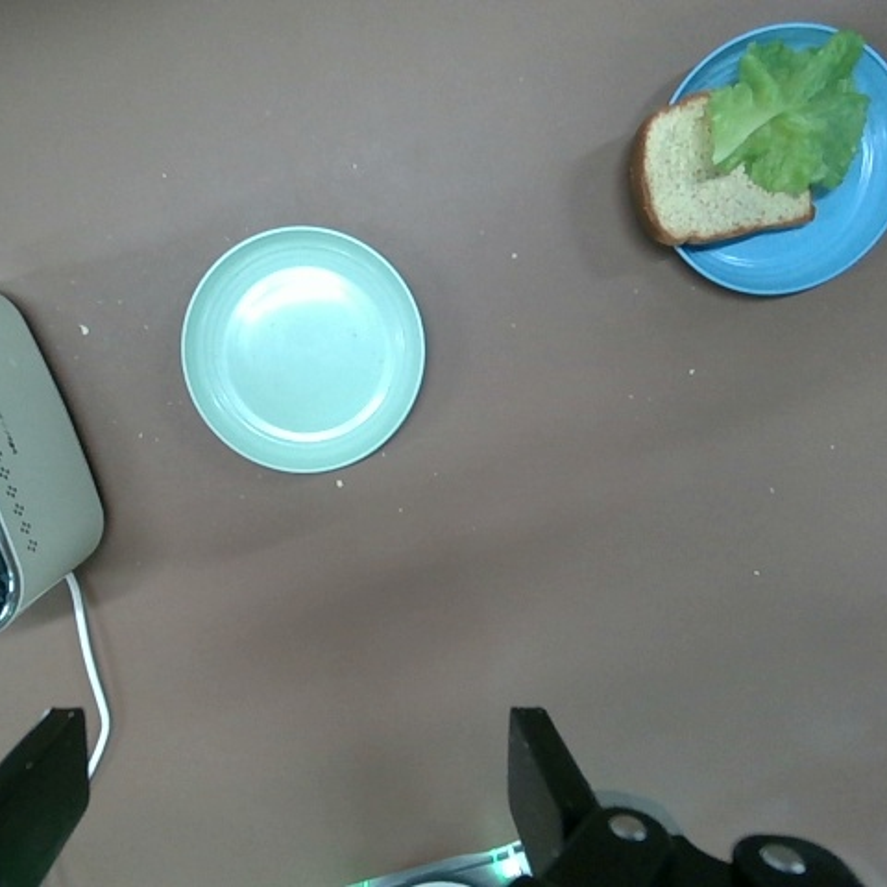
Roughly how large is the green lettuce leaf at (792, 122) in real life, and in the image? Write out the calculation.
True size ≈ 11.0 cm
Edges: (780, 42), (802, 190)
Size in the image = √((802 − 780)² + (190 − 42)²) = 150 px
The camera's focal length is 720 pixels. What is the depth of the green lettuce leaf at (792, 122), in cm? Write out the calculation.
Depth = focal length × true size ÷ size in the image = 720 × 11.0 ÷ 150 = 52.8 cm
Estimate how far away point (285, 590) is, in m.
0.65
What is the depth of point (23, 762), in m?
0.12
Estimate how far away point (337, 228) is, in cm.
58.8
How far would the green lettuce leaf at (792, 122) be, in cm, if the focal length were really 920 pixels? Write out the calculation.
Depth = focal length × true size ÷ size in the image = 920 × 11.0 ÷ 150 = 67.5 cm
